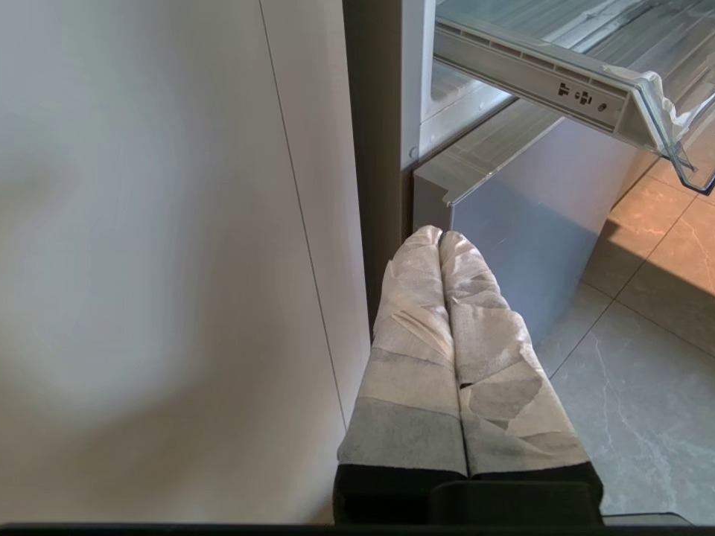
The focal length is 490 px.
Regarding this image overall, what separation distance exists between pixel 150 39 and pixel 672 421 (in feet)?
4.036

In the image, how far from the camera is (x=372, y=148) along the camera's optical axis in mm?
439

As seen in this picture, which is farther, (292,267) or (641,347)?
(641,347)

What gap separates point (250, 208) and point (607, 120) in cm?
28.0

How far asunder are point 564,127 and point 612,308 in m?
0.894

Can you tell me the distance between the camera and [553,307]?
1046mm

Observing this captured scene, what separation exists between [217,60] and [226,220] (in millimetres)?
116

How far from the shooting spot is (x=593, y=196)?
2.598 ft

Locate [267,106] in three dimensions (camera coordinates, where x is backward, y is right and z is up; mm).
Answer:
(-330, -60, 108)

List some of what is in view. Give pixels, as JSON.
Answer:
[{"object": "fridge drawer", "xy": [663, 96]}, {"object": "white cabinet panel", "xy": [106, 260]}]

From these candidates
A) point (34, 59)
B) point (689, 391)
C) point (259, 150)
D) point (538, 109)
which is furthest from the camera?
point (689, 391)

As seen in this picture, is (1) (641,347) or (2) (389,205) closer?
(2) (389,205)

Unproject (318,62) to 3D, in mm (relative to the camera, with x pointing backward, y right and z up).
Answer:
(-327, -26, 137)

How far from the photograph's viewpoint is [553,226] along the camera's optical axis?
708 mm

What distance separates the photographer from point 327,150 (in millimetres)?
380

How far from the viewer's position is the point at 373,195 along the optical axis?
47.9cm

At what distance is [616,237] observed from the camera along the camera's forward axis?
1.394 m

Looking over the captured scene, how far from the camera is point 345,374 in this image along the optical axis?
62.6 cm
